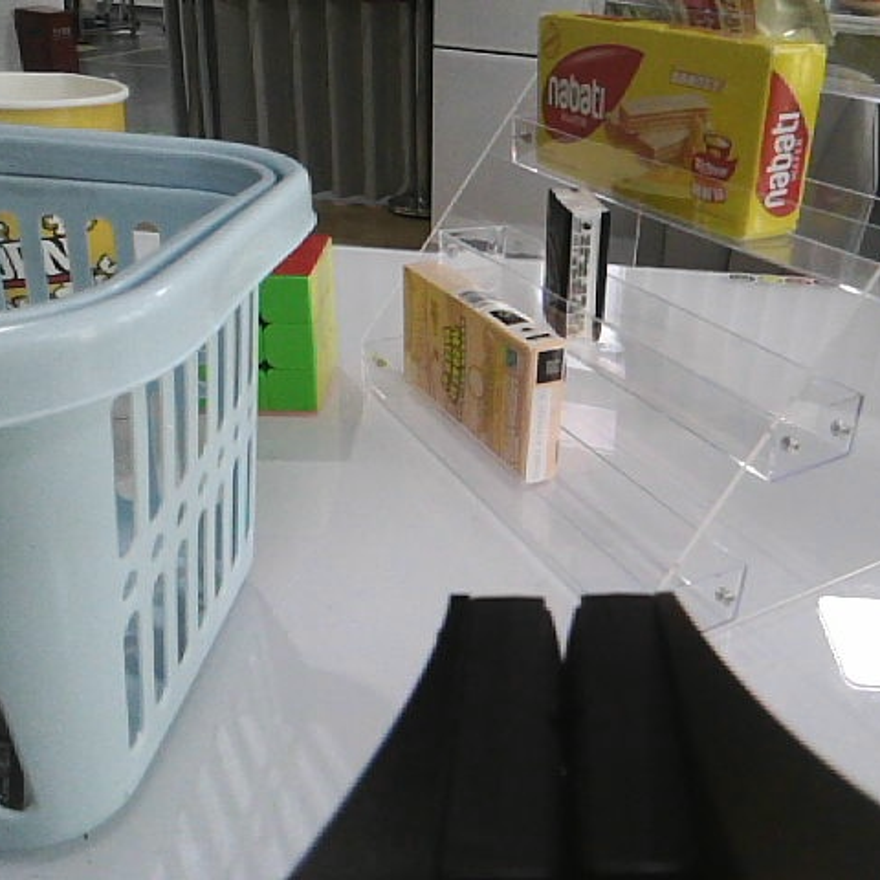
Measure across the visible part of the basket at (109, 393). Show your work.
Real size ≈ 24.3 cm
Edges: (139, 136), (139, 781)
Size in pixels = 781 − 136 = 645 px
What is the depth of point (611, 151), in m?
0.52
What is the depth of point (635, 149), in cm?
49.9
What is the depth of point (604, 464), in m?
0.53
